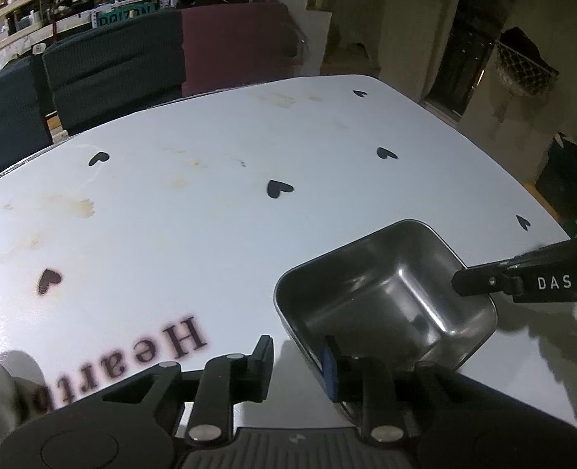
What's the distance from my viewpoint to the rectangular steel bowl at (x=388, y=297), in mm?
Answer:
approximately 184mm
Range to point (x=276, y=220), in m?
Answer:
approximately 0.261m
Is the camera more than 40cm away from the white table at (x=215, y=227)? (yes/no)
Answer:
no
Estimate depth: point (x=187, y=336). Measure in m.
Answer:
approximately 0.186m
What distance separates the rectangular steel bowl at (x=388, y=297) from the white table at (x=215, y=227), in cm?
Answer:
approximately 14.5cm
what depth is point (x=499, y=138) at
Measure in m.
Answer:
approximately 1.655m
